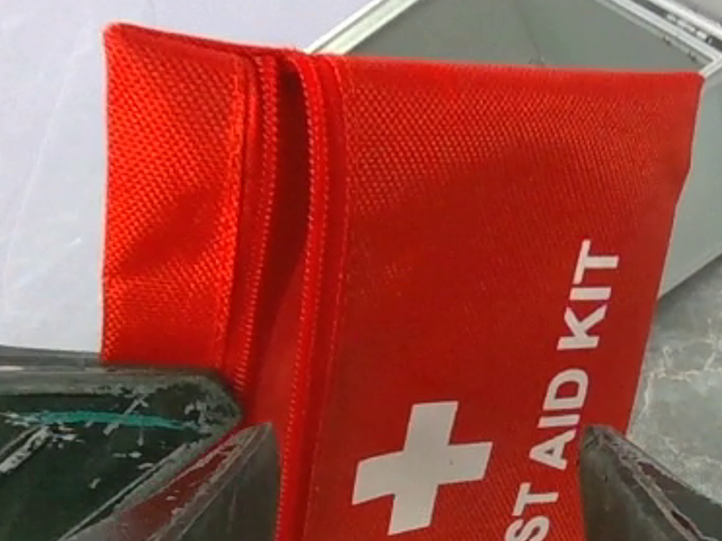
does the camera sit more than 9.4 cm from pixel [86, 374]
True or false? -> true
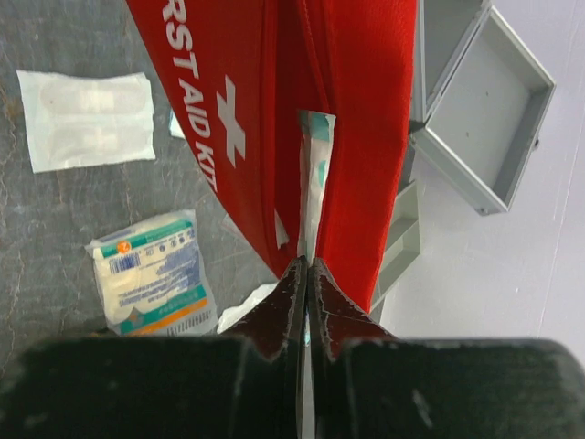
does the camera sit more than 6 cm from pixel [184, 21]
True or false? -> true
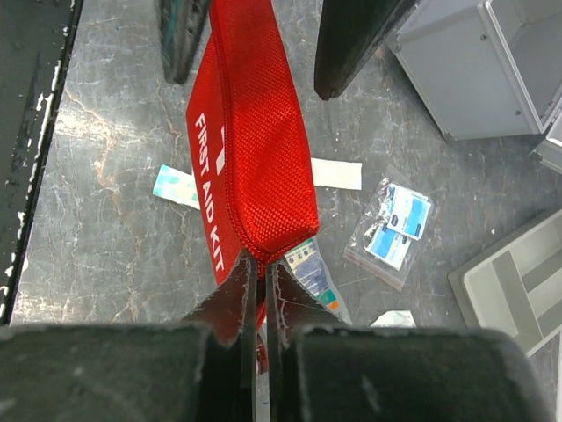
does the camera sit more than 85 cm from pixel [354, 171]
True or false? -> false
